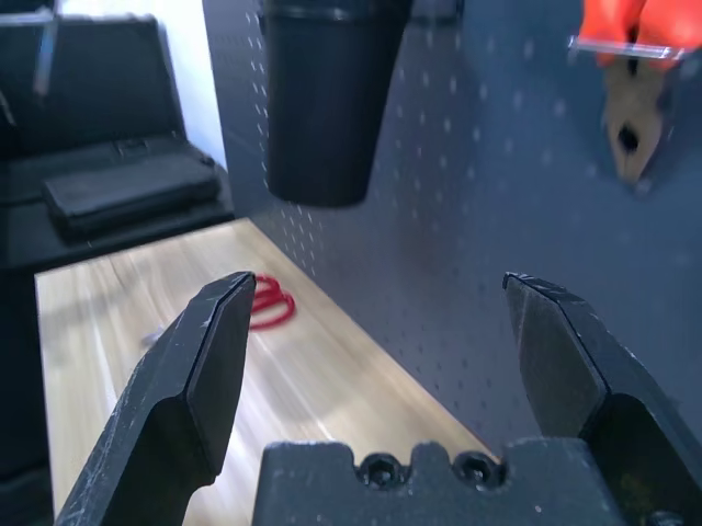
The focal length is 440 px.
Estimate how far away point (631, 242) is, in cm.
19.7
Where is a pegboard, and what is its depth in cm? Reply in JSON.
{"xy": [494, 181], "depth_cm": 25.3}
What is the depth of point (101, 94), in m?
1.260
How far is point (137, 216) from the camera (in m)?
0.885
